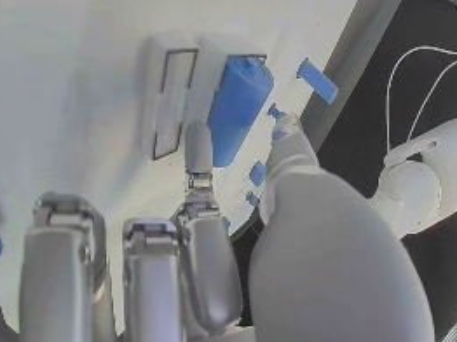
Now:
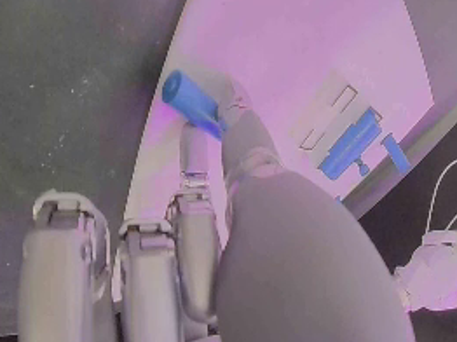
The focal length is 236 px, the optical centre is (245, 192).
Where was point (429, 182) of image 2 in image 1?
[378, 91]
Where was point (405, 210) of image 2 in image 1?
[363, 124]
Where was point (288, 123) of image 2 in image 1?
[121, 142]
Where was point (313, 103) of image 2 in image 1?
[139, 102]
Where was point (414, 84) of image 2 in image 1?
out of view
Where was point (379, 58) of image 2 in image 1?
out of view
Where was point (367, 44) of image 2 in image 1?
out of view
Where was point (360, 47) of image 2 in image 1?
out of view
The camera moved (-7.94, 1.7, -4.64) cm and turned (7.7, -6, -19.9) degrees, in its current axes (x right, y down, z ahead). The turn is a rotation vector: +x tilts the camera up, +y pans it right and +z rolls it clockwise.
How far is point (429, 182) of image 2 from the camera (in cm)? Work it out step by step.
Match in image 1: (378, 91)
Lens distortion: too large to triangulate
Depth by eye ≈ 63.3 cm
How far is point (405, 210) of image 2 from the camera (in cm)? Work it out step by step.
Match in image 1: (363, 124)
Lens distortion: too large to triangulate
Depth by eye ≈ 69.8 cm
